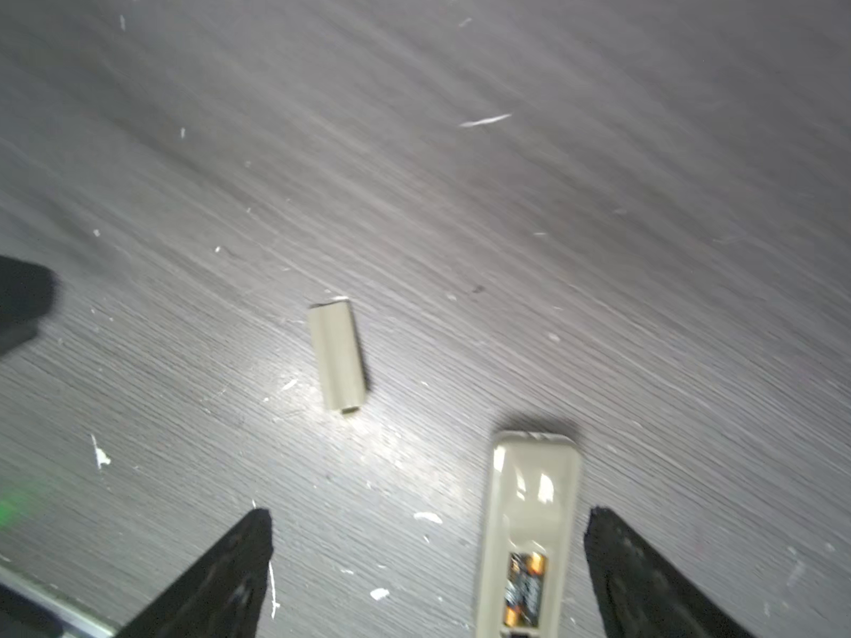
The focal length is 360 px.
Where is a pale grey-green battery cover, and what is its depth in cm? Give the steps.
Location: (333, 327)
Edges: (327, 304), (348, 409)
Size in pixels = sqrt((348 - 327)**2 + (409 - 304)**2) = 107 px
Real size ~ 5.9 cm
Depth = focal length * real size / size in pixels = 360 * 5.9 / 107 = 19.9 cm
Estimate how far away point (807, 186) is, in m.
0.186
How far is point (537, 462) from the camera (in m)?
0.192
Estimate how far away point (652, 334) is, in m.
0.200
